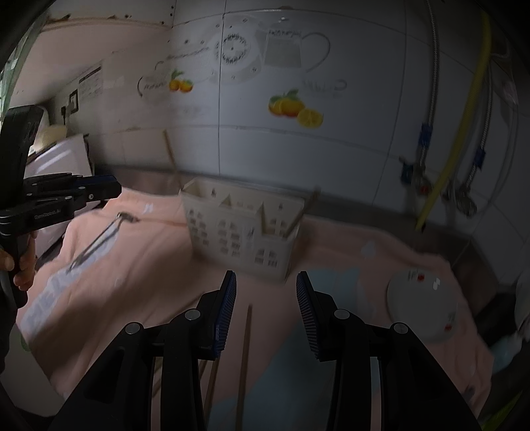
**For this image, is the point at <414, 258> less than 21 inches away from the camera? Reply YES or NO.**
YES.

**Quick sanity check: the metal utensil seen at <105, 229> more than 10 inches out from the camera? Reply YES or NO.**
YES.

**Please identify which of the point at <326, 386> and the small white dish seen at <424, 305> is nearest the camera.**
The point at <326, 386>.

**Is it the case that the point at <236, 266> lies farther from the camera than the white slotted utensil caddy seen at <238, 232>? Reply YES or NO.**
YES.

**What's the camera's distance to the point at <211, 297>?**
Around 4 inches.

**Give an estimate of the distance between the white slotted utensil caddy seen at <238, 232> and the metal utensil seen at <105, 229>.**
Around 14 inches.

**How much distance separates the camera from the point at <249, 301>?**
Around 13 inches.

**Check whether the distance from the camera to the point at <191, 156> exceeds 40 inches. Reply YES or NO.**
NO.

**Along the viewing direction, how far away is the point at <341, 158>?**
Around 14 inches.

